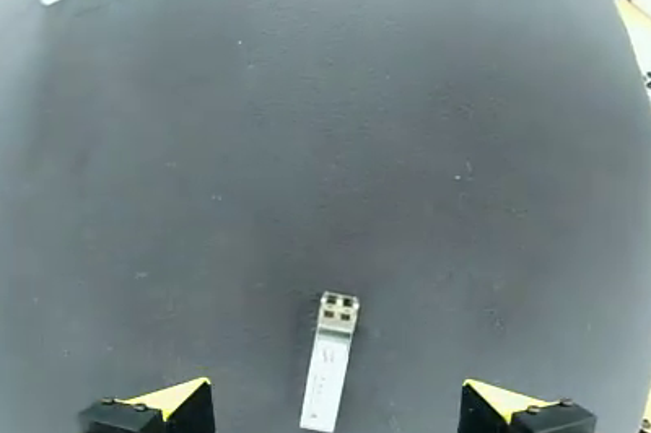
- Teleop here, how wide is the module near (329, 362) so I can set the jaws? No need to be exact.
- 14 millimeters
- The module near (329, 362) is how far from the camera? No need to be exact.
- 123 millimeters
